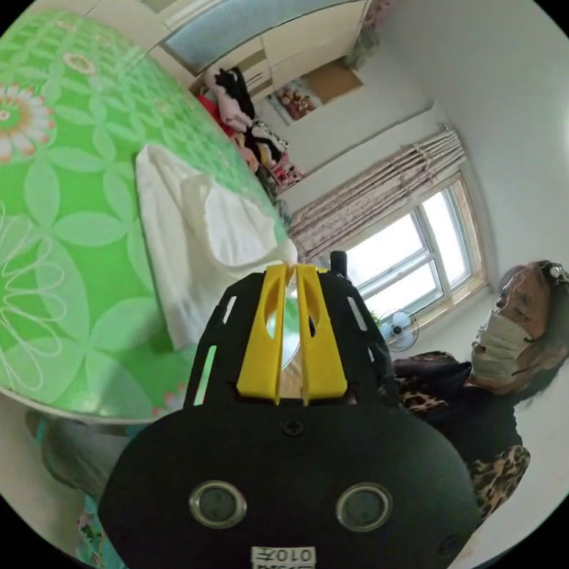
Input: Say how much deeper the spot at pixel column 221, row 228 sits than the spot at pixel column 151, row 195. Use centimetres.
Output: 11.7 cm
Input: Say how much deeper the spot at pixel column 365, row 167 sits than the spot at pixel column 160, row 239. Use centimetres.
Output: 173.8 cm
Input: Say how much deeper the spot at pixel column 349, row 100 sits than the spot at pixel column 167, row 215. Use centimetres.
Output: 148.6 cm
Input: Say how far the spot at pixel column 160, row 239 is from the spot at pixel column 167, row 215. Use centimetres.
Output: 4.1 cm
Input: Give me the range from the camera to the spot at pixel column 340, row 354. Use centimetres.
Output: 7.4 cm
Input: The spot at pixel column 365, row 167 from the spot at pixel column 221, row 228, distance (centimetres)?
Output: 222.2 cm
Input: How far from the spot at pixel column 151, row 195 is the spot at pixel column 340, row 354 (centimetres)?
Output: 23.3 cm
